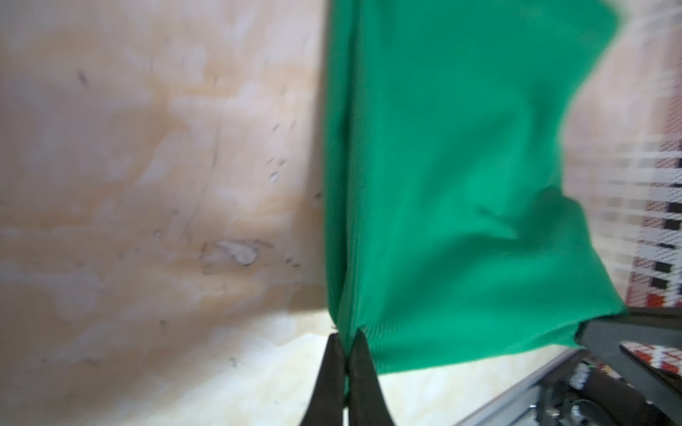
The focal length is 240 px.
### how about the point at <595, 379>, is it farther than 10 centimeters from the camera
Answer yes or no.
yes

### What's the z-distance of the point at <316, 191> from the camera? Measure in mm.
114 millimeters

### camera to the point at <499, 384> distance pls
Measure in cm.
24.8 centimeters

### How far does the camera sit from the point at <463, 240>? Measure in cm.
12.1 centimeters

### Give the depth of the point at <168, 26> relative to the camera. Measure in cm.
8.0 centimeters

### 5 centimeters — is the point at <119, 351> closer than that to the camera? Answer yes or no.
no

